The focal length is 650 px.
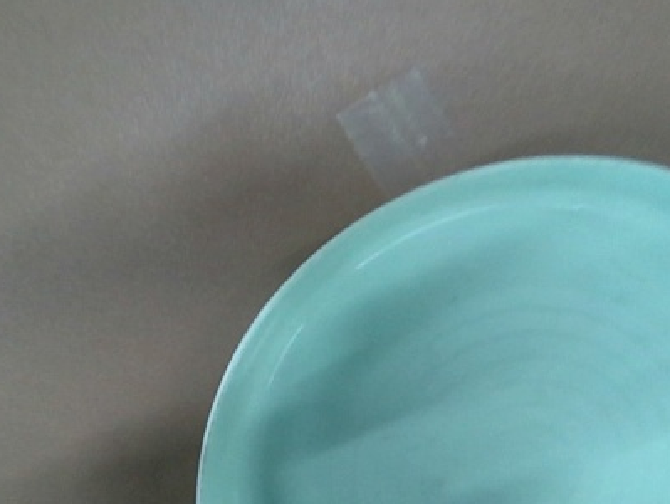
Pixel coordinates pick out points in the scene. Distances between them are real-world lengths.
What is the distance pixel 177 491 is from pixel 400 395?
70 mm

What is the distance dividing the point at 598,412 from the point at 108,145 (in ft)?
0.49

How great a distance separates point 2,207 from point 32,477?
3.00 inches

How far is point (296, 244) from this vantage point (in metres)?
0.17

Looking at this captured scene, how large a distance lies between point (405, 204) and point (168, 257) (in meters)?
0.06

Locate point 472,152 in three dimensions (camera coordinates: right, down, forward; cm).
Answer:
(3.5, -2.5, 16.8)

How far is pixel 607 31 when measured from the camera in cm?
16.4

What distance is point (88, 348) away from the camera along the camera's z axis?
0.17 m

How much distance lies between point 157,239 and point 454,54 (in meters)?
0.09

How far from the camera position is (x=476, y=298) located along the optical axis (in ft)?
0.56

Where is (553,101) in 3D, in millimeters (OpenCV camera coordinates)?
(55, -38, 167)

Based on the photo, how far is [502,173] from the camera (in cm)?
16.0

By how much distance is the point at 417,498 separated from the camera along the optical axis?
0.18 m

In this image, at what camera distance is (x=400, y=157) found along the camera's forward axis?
168 mm

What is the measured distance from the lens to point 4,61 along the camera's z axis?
0.16 metres

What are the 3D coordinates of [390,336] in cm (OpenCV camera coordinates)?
(1.5, 2.3, 17.3)

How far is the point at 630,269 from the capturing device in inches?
6.75

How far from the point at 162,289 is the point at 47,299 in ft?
0.10
